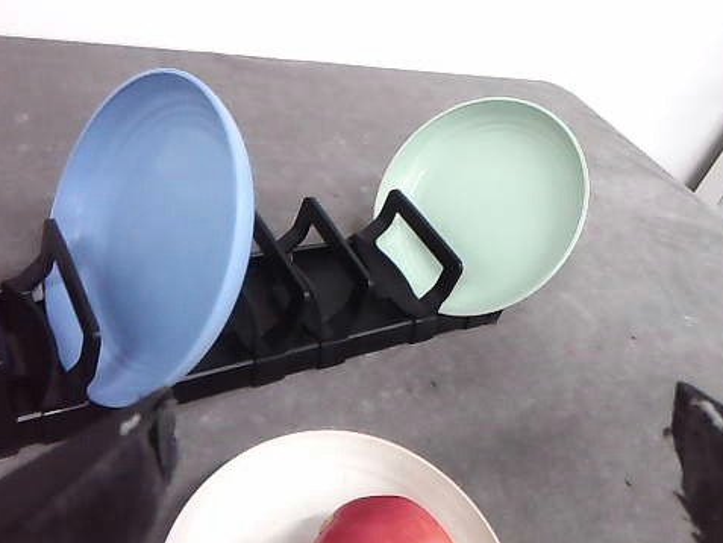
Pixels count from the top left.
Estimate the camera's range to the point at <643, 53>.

122.0 cm

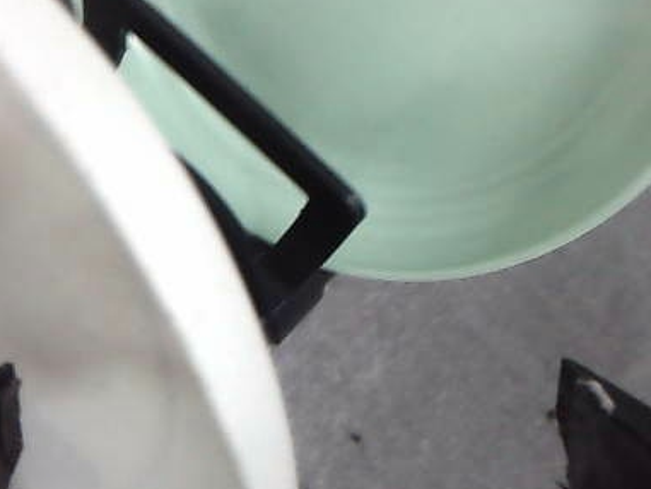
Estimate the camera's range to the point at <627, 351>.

30.4 cm

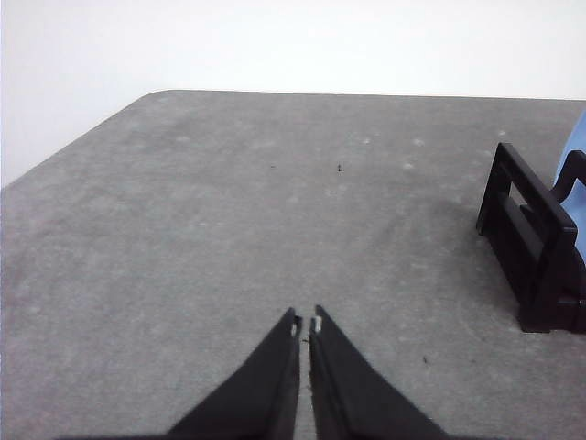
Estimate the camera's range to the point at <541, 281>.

24.8 cm

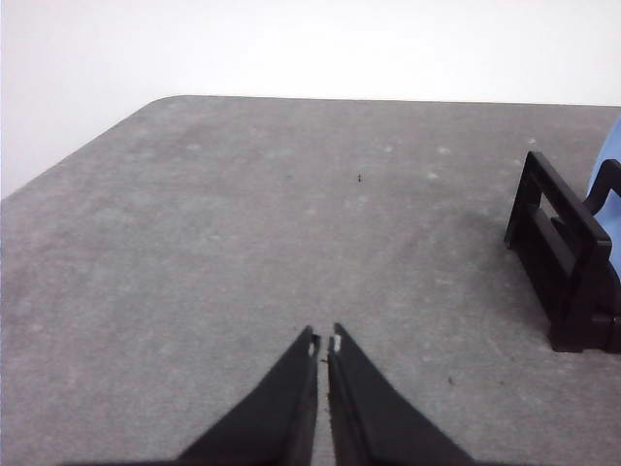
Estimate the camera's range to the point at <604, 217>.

31.5 cm

